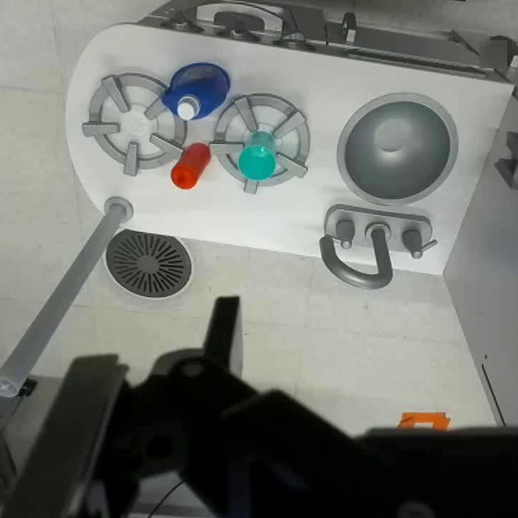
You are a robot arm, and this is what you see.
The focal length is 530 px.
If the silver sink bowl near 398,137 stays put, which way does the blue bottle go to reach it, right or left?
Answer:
right
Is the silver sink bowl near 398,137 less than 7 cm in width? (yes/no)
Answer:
no
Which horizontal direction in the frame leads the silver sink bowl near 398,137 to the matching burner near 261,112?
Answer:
left
